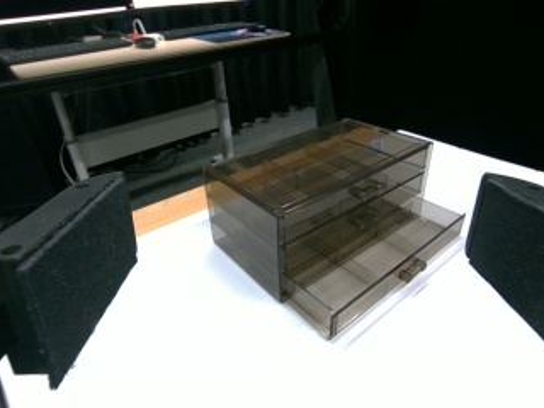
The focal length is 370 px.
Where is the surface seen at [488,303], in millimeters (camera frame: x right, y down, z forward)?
(208, 96, 351)

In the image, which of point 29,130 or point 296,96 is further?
point 296,96

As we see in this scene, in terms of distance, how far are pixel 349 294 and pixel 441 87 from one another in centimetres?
77.8

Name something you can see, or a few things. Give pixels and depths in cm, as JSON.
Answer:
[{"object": "box", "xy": [323, 194], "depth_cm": 34.2}]

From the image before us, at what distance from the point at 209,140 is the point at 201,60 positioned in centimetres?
145.9

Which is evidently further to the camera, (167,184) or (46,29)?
(167,184)

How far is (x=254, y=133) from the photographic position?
2.627 meters

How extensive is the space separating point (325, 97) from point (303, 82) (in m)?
1.494

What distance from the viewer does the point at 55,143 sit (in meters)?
1.826

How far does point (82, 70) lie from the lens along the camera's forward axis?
0.994m

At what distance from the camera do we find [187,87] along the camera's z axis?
7.385 ft

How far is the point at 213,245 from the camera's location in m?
0.453

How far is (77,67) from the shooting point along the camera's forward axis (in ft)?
3.572

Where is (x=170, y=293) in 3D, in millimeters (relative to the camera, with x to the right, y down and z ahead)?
(-105, 93, 385)

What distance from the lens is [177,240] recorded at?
463mm

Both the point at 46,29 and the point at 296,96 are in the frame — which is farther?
the point at 296,96

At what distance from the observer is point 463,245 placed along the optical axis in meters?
0.428

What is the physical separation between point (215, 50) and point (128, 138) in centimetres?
76.4
